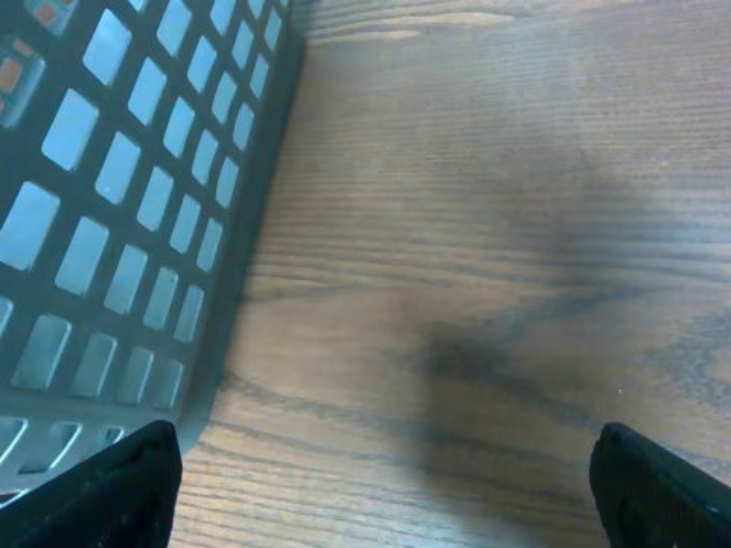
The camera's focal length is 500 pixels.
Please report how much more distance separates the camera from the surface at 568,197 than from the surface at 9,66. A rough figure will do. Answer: 10 cm.
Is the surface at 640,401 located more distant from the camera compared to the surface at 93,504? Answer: Yep.
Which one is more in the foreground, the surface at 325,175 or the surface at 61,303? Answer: The surface at 61,303.
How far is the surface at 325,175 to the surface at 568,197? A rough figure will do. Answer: 14 cm.
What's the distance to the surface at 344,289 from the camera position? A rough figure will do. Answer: 26 cm.
